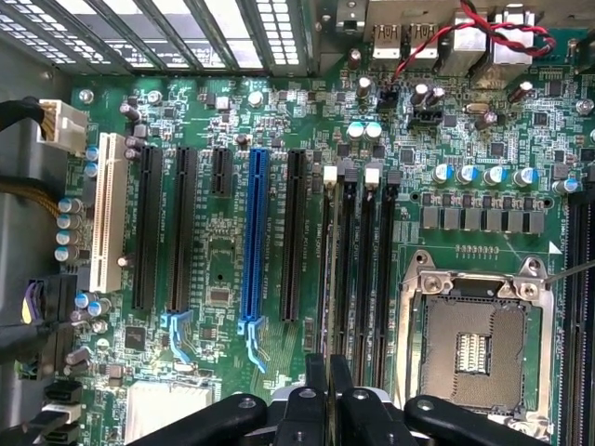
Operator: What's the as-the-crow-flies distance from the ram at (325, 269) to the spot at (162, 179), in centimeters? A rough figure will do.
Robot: 10 cm
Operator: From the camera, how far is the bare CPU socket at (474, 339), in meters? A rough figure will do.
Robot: 0.19 m
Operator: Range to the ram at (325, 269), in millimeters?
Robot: 196 mm
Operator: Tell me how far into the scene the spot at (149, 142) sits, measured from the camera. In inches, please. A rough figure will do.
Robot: 8 in
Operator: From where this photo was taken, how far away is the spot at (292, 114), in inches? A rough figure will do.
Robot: 8 in
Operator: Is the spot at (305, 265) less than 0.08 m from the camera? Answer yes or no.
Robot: no
